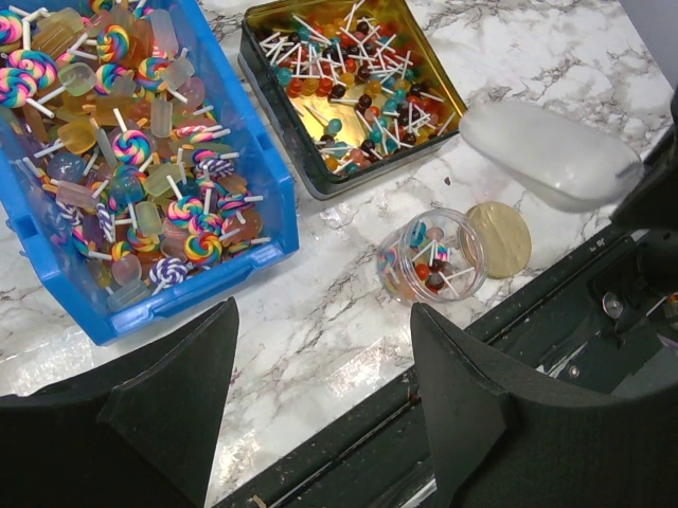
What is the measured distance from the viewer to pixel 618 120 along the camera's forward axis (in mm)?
561

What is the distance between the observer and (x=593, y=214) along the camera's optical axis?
0.507m

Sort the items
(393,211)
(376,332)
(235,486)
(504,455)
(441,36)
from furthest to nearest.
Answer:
(441,36) > (393,211) > (376,332) > (235,486) > (504,455)

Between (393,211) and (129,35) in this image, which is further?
(393,211)

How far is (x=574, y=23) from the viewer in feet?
1.895

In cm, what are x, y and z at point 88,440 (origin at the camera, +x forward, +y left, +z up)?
(6.2, 3.8, -2.7)

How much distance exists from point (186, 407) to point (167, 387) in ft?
0.045

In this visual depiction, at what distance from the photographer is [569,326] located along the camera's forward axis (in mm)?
456

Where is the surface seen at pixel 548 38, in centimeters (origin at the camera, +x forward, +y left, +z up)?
(55.3, -27.7, 29.8)

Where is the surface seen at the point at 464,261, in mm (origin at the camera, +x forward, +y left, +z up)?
(432, -127, -3)

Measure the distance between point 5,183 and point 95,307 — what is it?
0.083 metres

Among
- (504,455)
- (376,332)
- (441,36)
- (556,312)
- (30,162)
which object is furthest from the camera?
(441,36)

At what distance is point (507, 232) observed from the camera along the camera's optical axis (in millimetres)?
444

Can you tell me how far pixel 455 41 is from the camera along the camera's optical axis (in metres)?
0.497

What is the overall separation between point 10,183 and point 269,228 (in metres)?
0.156

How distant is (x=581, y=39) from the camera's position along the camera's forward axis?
575mm

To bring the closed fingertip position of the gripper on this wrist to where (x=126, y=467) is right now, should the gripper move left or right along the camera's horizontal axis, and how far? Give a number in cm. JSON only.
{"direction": "left", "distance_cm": 3.2}

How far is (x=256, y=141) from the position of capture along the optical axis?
10.54 inches

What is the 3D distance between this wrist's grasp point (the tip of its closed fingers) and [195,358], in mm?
54

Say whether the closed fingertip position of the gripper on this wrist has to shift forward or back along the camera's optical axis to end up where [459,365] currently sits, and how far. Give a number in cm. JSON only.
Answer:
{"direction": "back", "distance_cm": 6.0}

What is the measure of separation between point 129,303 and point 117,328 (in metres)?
0.029

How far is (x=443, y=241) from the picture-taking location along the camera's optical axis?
43.0 centimetres

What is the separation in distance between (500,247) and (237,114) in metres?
0.300

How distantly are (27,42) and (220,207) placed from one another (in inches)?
6.31

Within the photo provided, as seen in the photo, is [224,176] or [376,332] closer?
[224,176]

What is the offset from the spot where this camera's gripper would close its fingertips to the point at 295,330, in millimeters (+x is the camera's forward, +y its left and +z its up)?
(212, 35, -43)

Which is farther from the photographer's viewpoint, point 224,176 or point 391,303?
point 391,303
